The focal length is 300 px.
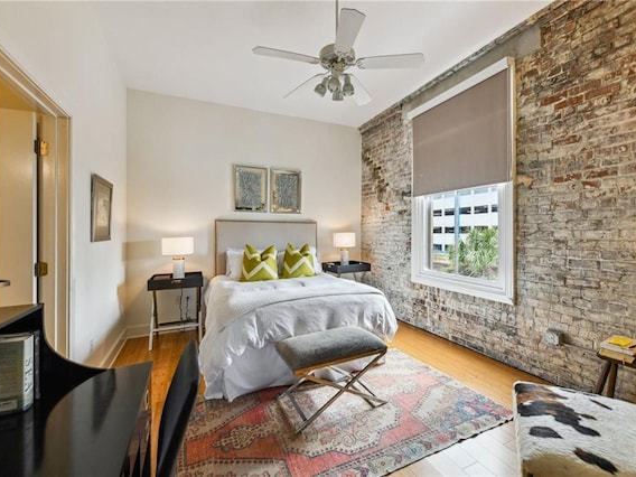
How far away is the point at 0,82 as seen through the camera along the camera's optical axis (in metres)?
1.54

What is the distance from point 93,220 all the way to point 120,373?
5.78ft

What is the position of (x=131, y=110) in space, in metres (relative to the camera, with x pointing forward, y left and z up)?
(3.77, 2.25, 1.56)

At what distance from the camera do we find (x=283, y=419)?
79.8 inches

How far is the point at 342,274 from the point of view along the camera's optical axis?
4.80 meters

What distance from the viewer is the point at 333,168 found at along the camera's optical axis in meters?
4.84

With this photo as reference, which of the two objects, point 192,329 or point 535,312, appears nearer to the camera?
point 535,312

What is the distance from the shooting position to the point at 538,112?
94.6 inches

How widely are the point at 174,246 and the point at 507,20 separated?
3.93 m

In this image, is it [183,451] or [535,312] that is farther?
[535,312]

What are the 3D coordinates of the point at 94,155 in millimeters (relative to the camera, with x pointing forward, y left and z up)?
(2529, 1804, 677)

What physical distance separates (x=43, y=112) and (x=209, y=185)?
7.30 ft

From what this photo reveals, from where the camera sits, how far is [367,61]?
7.42 ft

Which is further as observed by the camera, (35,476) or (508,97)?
(508,97)

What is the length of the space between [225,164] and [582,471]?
169 inches

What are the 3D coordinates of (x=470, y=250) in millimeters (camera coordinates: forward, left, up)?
(3161, -1659, -127)

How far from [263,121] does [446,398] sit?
4018mm

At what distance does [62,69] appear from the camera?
6.34ft

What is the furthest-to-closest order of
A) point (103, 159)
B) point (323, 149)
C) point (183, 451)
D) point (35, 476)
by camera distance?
point (323, 149)
point (103, 159)
point (183, 451)
point (35, 476)

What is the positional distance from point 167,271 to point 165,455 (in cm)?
363

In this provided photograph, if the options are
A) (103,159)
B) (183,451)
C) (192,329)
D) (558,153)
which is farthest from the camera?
(192,329)

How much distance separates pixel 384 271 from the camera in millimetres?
4462

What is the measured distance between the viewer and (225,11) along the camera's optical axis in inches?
94.7
